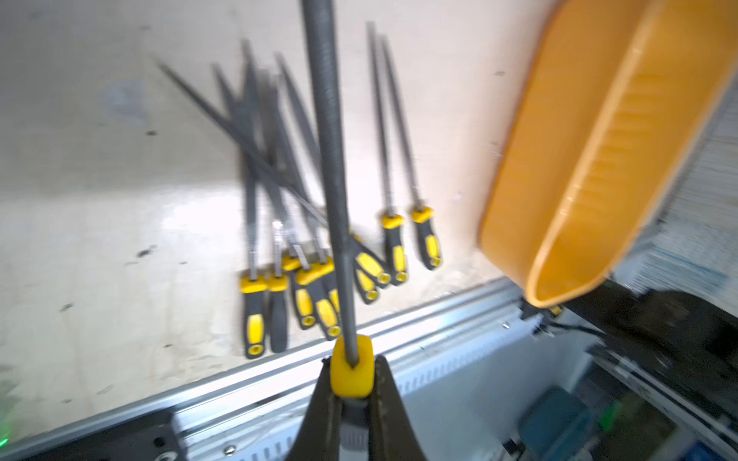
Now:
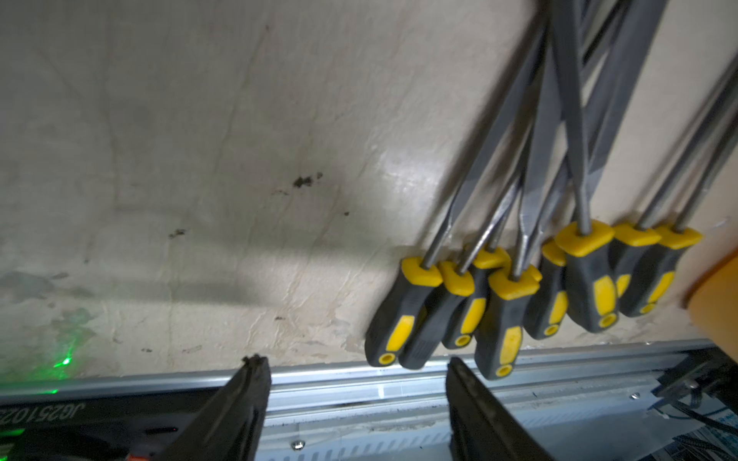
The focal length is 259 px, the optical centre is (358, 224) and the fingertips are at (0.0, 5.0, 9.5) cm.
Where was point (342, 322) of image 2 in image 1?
[220, 335]
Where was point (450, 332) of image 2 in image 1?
[293, 316]
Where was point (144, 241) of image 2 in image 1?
[42, 318]
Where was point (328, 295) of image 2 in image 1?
[198, 318]
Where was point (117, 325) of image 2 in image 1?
[37, 386]
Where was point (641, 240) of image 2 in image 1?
[393, 223]
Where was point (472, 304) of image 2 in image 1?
[298, 294]
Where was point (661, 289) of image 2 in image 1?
[433, 247]
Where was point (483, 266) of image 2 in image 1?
[289, 268]
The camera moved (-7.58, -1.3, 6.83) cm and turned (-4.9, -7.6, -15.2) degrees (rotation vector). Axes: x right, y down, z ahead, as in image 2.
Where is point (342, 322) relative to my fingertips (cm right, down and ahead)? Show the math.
Same point in image 1: (220, 335)
Lens distortion: small
Without the rotation = (220, 335) rotated by (4.9, 7.6, 15.2) degrees = (245, 272)
Disparity in x = 245 − 342 = -97 px
Pixels from centre = 245 − 358 = -113 px
Depth = (focal length × move right − pixels from centre × move ahead) / disparity = (259 × (-7.58) − (-113) × 6.83) / (-97) = (-1963.22 − (-771.79)) / (-97) = -1191.43 / (-97) = 12.3 cm
Right of the camera ≈ -0.8 cm
Down from the camera ≈ 4.4 cm
From the fingertips = (right, down, depth) − fingertips = (-0.8, 4.4, 12.3) − (0.0, 5.0, 9.5) = (-0.8, -0.6, 2.8) cm
Between the fingers? no
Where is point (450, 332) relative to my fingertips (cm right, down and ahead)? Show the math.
Same point in image 1: (293, 316)
Lens distortion: small
Without the rotation = (293, 316) rotated by (4.9, 7.6, 15.2) degrees = (312, 275)
Disparity in x = 312 − 450 = -138 px
Pixels from centre = 312 − 358 = -46 px
Depth = (focal length × move right − pixels from centre × move ahead) / disparity = (259 × (-7.58) − (-46) × 6.83) / (-138) = (-1963.22 − (-314.18)) / (-138) = -1649.04 / (-138) = 11.9 cm
Right of the camera ≈ 4.3 cm
Down from the camera ≈ 4.7 cm
From the fingertips = (right, down, depth) − fingertips = (4.3, 4.7, 11.9) − (0.0, 5.0, 9.5) = (4.3, -0.3, 2.4) cm
Between the fingers? no
